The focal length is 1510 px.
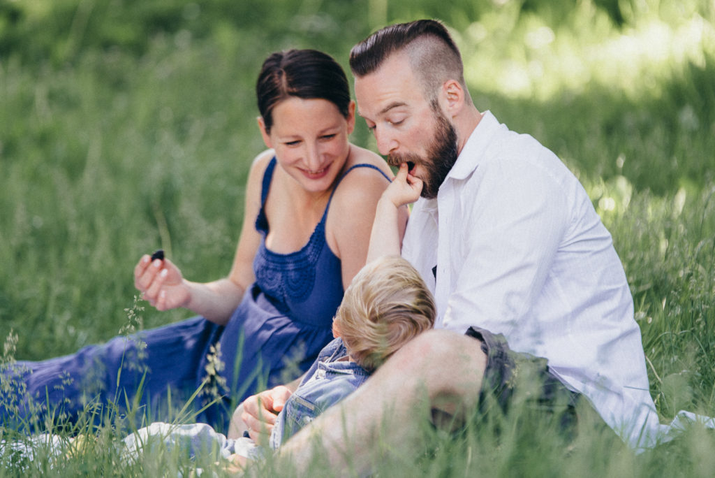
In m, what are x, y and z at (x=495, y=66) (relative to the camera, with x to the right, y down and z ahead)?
(1.25, -1.56, 13.67)

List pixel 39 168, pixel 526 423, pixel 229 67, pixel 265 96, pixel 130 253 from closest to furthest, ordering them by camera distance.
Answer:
1. pixel 526 423
2. pixel 265 96
3. pixel 130 253
4. pixel 39 168
5. pixel 229 67

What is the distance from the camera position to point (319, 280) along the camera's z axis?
6055 mm

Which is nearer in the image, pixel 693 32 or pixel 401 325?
pixel 401 325

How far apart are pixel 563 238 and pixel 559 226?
122mm

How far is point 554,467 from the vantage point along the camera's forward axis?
12.1 ft

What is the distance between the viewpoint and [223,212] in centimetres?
1047

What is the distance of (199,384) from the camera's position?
657 centimetres

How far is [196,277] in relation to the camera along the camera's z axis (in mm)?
9148

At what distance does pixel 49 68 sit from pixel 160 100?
145cm

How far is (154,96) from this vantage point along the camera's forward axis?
43.7 feet

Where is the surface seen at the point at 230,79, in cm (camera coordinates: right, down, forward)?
(-118, -147, 1395)

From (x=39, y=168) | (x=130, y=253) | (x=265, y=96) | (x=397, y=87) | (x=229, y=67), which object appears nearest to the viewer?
(x=397, y=87)

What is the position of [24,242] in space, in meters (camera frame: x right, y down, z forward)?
(-2.05, 0.02, 9.27)

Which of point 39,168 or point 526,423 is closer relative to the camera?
point 526,423

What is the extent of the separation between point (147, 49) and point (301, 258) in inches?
379

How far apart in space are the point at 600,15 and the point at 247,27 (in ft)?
13.4

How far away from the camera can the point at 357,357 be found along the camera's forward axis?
4.57 metres

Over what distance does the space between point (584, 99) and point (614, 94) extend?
1.06 feet

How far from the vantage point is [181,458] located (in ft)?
13.9

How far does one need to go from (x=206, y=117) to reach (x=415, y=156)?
7995mm

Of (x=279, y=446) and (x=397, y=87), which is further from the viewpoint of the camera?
(x=397, y=87)

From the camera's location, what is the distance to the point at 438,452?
3.90 meters
